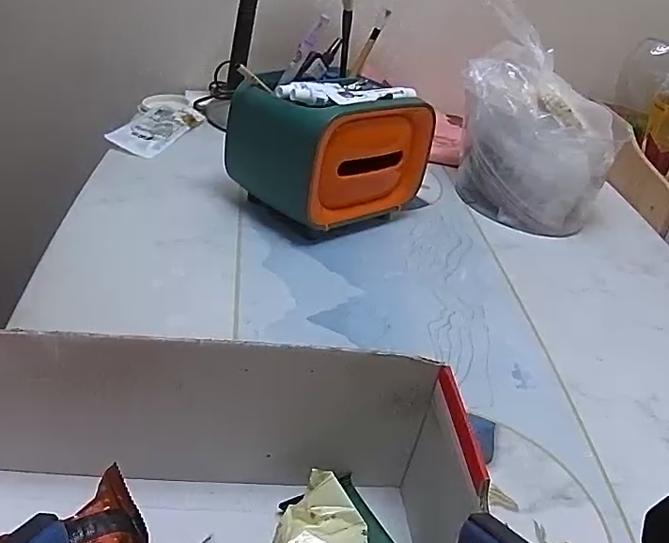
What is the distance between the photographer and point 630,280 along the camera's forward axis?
0.812 metres

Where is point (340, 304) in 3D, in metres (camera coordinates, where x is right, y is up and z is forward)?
(0.006, -0.030, 0.642)

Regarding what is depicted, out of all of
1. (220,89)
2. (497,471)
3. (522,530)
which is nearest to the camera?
(522,530)

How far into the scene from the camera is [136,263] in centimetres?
64.4

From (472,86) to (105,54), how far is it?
619 mm

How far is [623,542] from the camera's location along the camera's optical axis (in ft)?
1.471

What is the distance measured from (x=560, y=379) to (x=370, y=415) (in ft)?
0.855

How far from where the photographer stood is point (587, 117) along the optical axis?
0.849m

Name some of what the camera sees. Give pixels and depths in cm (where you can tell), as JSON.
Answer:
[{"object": "clear plastic bag", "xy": [535, 153]}, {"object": "green-and-orange holder", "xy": [333, 162], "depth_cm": 69.1}, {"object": "marble table", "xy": [600, 332], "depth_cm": 69.4}]

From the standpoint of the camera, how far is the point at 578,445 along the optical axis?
0.533 metres

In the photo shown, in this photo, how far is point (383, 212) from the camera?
0.788m

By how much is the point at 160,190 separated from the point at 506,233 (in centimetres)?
41.7

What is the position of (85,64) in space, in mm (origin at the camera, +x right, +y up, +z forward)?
(-411, 360, 1105)

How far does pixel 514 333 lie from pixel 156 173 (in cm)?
45.3

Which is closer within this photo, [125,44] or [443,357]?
[443,357]

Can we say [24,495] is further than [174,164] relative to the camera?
No

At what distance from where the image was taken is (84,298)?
580 millimetres

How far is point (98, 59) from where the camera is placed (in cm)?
110.3
